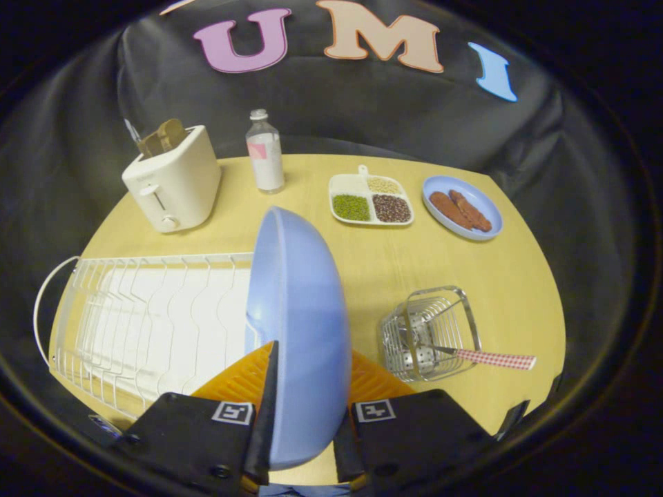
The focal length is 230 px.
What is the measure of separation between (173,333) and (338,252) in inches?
11.48

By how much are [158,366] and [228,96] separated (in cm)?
82.9

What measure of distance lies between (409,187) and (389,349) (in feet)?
1.349

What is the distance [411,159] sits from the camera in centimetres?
71.2

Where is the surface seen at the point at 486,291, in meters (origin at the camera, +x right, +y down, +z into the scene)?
(0.277, 0.082, 0.324)

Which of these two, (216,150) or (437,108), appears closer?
(437,108)

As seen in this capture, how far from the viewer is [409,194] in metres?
0.478

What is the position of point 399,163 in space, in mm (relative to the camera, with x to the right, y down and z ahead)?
(196, -273, 576)

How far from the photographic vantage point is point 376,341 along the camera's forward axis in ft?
0.882

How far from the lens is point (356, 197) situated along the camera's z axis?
1.431 feet

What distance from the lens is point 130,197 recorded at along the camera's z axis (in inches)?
18.14

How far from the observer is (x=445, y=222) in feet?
1.310

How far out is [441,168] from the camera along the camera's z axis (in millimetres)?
589

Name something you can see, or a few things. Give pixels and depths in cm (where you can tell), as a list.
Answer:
- blue plate [300, 324]
- worktop [479, 269]: 35.4 cm
- wire basket [428, 330]

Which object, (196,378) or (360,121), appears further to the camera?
(360,121)

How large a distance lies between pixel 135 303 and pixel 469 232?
61.5cm

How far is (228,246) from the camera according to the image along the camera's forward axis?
1.168 feet
